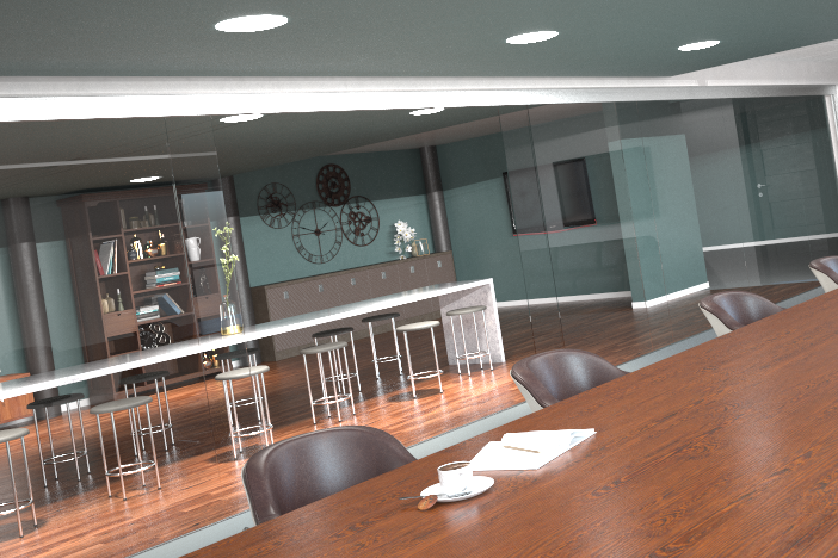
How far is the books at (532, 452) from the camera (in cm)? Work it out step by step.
Edge pixels: (470, 466), (595, 431)
Real size: about 28.7 cm
Size in the image = sqrt((595 - 470)^2 + (466 - 431)^2) = 130 px
Focal length: about 1060 px
Depth = focal length * real size / size in the image = 1060 * 28.7 / 130 = 234.0 cm
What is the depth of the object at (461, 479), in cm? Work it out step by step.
Edge pixels: (419, 496), (494, 481)
Real size: about 15.0 cm
Size in the image = sqrt((494 - 419)^2 + (496 - 481)^2) = 76 px
Depth = focal length * real size / size in the image = 1060 * 15.0 / 76 = 209.2 cm
